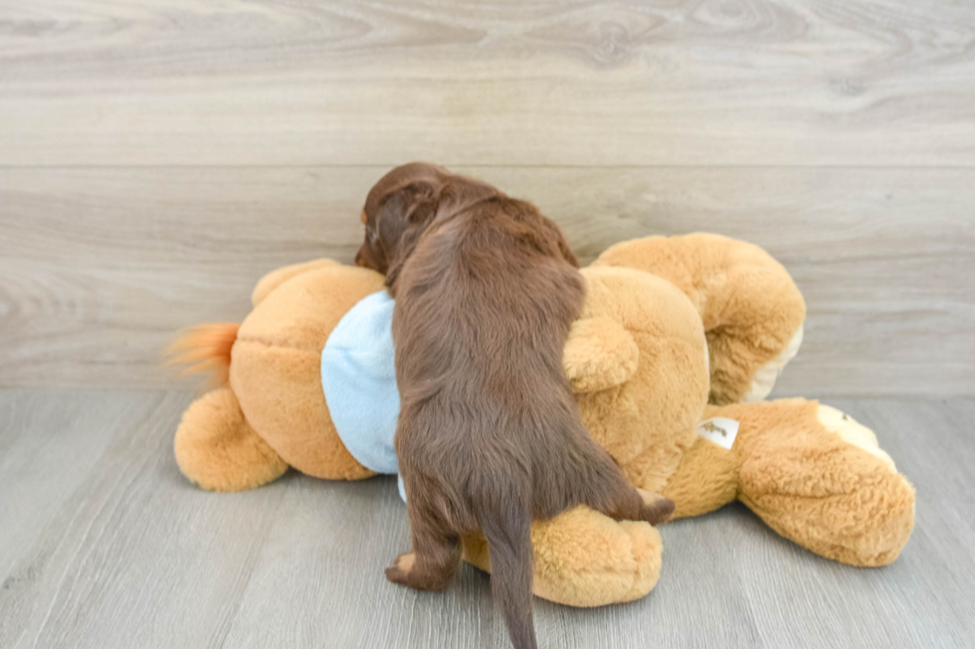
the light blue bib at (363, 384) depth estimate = 24.4 inches
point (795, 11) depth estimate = 26.4 inches
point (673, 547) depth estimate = 25.0 inches
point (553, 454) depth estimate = 20.7 inches
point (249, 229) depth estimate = 29.5 inches
